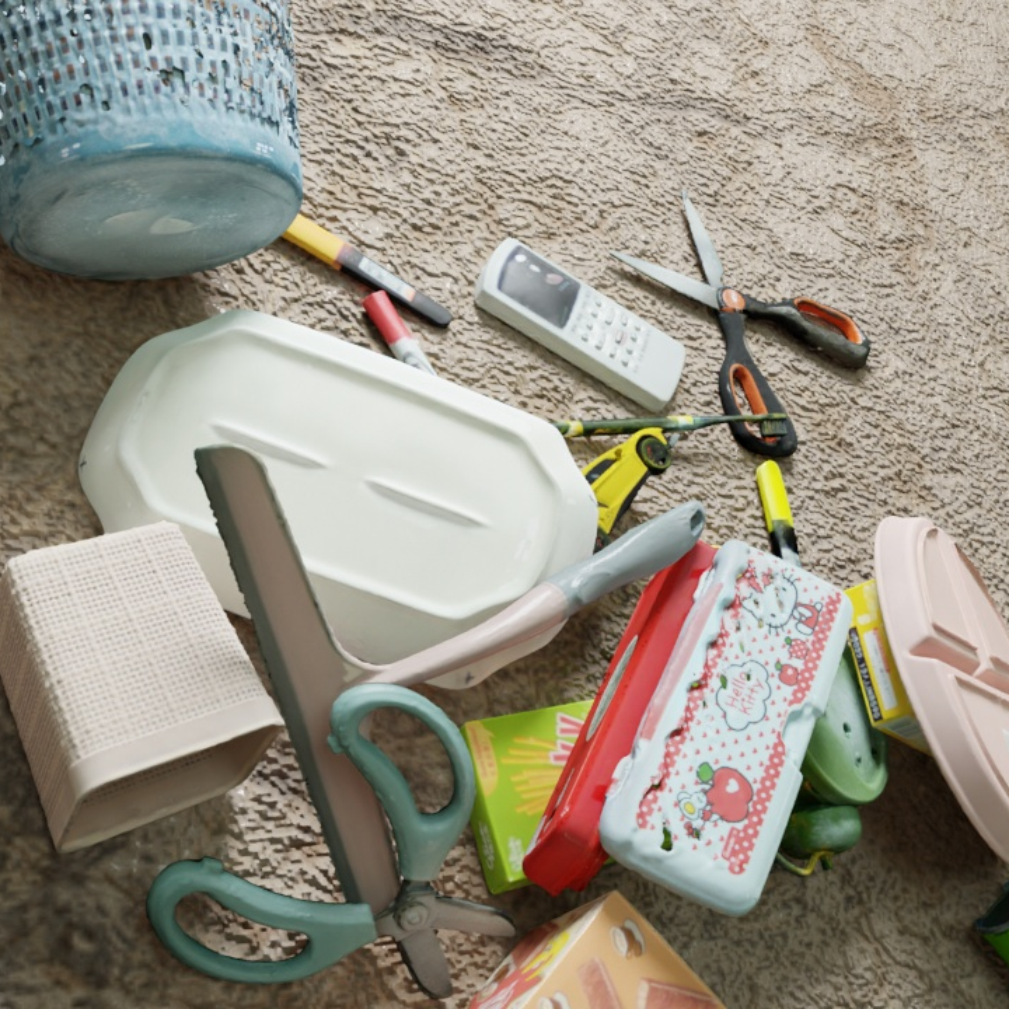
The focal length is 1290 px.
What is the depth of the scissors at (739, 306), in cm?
93.7
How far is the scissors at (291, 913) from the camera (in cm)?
57.3
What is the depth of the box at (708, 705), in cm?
65.4
